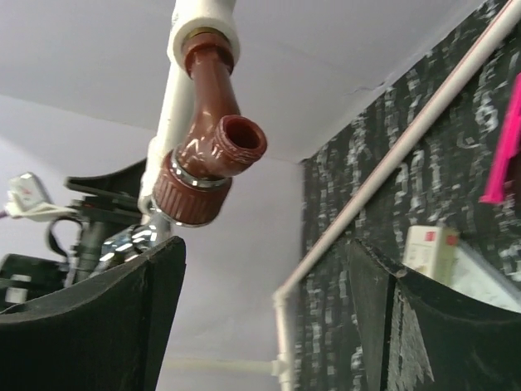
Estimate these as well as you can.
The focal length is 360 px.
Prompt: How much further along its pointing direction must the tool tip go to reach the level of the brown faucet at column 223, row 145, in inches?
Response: about 0.7 in

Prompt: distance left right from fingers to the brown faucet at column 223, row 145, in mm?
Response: 14 mm to the left

